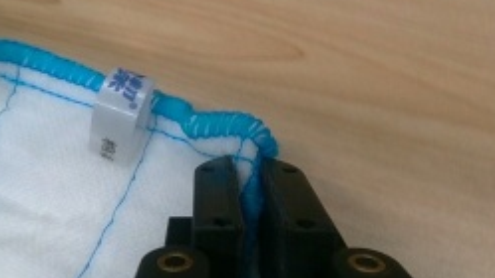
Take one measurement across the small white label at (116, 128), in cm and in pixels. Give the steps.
True size ≈ 2.4 cm
Edge pixels: (109, 160), (131, 71)
Size in the image = √((131 - 109)² + (160 - 71)²) = 92 px
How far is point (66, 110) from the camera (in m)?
0.124
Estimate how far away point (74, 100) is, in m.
0.124
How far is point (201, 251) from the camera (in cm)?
7.5
